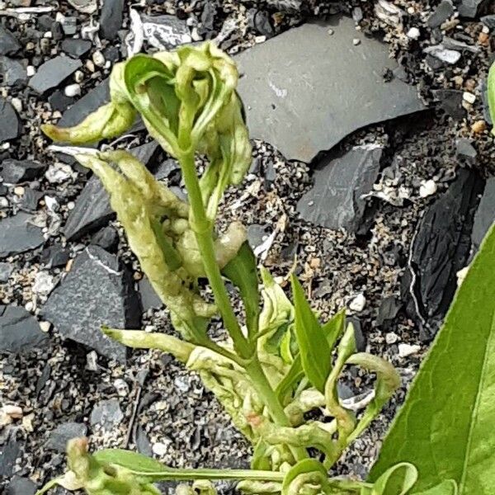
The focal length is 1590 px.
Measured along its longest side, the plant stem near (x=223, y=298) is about 0.07 meters.
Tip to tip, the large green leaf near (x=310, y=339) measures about 0.03 meters.
